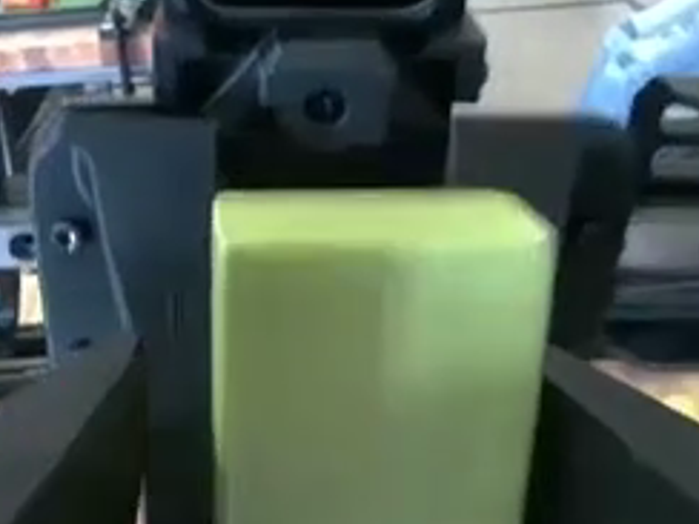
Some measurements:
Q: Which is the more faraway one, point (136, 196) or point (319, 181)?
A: point (319, 181)
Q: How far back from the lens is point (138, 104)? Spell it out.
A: fifteen centimetres
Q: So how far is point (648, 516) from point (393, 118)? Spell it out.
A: ten centimetres
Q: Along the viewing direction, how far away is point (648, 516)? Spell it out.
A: eight centimetres
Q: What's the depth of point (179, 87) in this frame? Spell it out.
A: sixteen centimetres
